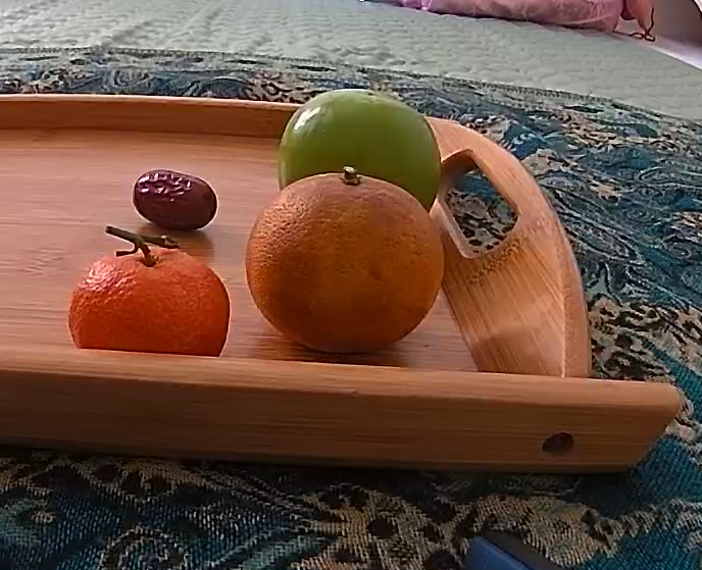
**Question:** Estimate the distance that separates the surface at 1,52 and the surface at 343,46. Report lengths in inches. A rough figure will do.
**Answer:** 13 inches

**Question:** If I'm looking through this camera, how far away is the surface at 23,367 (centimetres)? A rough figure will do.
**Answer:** 15 centimetres

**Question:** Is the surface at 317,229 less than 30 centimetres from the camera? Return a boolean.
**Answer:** True

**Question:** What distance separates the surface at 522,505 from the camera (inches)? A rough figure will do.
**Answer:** 7 inches

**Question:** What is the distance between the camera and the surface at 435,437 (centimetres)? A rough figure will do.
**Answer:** 17 centimetres

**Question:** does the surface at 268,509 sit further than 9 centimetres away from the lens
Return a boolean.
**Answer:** True

